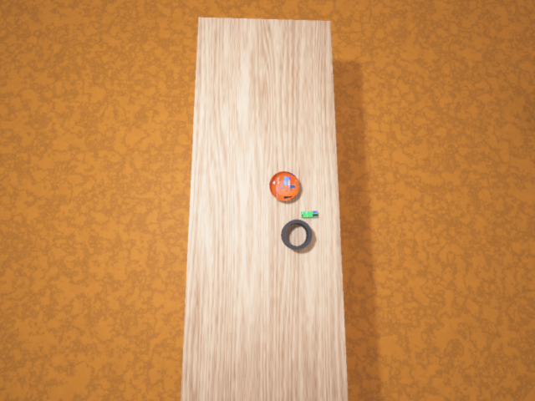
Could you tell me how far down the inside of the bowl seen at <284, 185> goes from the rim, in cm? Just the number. 3.6
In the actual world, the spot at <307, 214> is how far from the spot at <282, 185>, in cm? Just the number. 13.4
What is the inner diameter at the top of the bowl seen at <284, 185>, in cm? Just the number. 10.1
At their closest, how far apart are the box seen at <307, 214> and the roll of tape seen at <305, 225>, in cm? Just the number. 1.5
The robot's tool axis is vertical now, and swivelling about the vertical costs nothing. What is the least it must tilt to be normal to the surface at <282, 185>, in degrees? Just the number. 1
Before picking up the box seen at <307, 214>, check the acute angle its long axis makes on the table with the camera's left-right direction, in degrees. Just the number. 2
